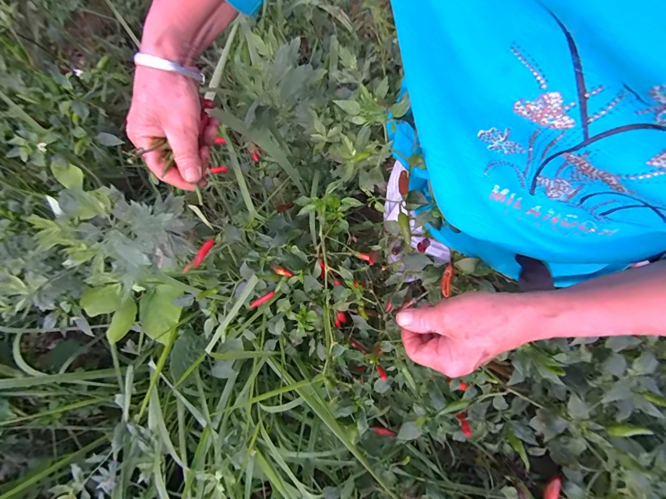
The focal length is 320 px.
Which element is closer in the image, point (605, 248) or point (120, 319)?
point (605, 248)

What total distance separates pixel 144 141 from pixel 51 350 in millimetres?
720

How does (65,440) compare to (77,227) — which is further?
(65,440)

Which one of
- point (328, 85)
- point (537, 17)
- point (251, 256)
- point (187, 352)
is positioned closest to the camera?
point (537, 17)

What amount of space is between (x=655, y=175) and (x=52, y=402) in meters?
1.04

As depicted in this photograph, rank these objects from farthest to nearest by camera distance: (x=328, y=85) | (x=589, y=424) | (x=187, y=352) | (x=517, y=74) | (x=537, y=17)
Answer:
(x=187, y=352)
(x=328, y=85)
(x=589, y=424)
(x=517, y=74)
(x=537, y=17)

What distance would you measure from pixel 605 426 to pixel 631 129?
315 mm

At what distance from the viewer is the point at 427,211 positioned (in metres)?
0.34

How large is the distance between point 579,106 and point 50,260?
64.6cm

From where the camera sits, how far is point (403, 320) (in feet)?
0.91

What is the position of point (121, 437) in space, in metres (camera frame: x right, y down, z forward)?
(-0.416, 0.370, 0.623)

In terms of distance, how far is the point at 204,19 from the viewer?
26.6cm

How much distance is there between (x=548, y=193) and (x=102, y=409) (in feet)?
3.57

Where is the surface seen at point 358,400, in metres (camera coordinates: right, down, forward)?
(0.037, 0.221, 0.465)

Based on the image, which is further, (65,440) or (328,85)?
(65,440)

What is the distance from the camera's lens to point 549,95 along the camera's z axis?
165 mm

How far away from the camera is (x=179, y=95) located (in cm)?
26.7

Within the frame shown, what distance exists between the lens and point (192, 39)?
0.27m

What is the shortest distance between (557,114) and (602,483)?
0.39m

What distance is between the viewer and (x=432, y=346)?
25.3cm

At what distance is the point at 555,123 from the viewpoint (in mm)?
171

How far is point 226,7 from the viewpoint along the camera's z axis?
0.892 ft

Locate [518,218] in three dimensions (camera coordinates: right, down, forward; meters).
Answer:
(0.151, -0.025, 0.258)
